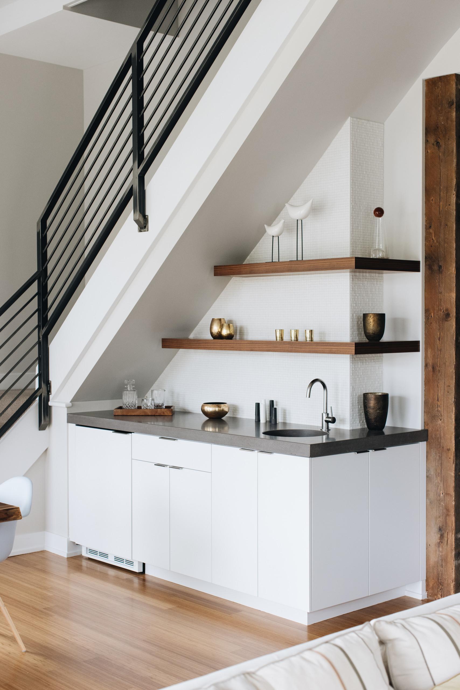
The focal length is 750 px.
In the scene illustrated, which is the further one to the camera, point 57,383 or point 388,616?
point 57,383

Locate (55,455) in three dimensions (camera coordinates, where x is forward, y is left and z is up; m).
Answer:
(4.81, 1.12, -0.71)

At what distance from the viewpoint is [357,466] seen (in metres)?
3.61

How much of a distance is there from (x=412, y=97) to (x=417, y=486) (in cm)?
203

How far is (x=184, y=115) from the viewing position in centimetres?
506

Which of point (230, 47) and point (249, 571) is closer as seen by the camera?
point (249, 571)

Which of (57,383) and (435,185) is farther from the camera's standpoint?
(57,383)

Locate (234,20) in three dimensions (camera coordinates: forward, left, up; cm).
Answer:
(353, -2, 153)

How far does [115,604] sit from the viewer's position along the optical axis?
12.5ft

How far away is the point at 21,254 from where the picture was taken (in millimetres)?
5988

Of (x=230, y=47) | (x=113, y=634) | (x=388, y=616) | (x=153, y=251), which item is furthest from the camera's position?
(x=230, y=47)

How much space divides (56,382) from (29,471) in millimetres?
608

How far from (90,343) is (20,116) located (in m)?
2.47

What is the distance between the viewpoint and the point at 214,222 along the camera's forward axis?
3979 mm

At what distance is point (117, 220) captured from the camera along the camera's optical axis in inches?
164

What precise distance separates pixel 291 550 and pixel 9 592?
157cm

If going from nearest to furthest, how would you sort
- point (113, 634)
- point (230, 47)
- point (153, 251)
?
point (113, 634) → point (153, 251) → point (230, 47)

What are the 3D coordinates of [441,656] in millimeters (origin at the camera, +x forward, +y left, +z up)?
(1554, -438, -645)

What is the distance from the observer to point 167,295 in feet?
14.2

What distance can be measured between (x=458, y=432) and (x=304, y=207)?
1390mm

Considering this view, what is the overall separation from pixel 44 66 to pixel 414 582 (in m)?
4.76

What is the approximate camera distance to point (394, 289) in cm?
403

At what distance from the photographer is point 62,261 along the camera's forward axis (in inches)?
249
